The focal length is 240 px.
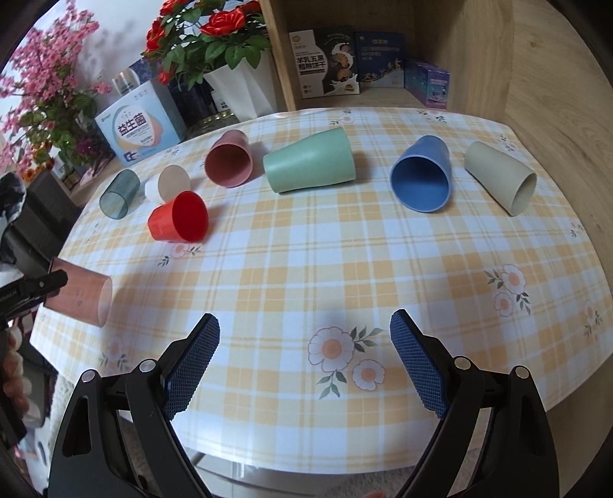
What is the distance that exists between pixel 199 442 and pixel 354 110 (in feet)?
1.881

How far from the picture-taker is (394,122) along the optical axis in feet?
1.266

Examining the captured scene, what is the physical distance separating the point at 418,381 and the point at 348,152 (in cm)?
23.4

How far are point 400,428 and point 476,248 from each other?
195 mm

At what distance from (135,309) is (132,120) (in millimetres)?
602

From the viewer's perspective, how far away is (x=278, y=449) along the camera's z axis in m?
0.139

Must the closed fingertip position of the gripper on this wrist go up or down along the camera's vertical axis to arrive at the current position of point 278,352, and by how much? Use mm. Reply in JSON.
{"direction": "down", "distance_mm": 47}

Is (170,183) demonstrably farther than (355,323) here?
Yes

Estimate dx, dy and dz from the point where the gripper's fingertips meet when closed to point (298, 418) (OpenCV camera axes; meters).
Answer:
(-0.004, 0.092, 0.025)

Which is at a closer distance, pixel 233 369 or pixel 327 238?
pixel 233 369

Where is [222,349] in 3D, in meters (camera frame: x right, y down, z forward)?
(-0.074, 0.088, 0.197)

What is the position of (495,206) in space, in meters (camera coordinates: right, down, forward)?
(0.258, -0.065, 0.234)

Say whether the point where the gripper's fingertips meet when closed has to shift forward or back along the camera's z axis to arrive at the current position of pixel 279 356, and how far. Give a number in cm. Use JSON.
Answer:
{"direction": "forward", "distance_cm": 5.7}

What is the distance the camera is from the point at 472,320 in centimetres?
16.9

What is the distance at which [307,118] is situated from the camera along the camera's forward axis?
41.8 centimetres

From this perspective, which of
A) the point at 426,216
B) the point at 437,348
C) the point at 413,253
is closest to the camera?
the point at 437,348

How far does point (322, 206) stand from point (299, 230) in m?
0.044

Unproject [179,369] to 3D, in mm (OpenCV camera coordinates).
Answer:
(-45, 42, 70)

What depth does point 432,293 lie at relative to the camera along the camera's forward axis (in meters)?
0.193

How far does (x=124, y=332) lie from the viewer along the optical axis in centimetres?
22.2

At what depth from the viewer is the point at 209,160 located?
0.989 ft

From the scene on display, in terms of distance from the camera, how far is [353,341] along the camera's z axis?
18.4 cm

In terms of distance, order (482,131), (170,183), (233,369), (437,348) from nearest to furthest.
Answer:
(437,348)
(233,369)
(170,183)
(482,131)

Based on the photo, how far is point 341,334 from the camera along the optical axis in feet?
0.620

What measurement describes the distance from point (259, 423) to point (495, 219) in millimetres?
339

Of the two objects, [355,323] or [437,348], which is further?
[355,323]

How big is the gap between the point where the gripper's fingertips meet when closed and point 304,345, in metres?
0.072
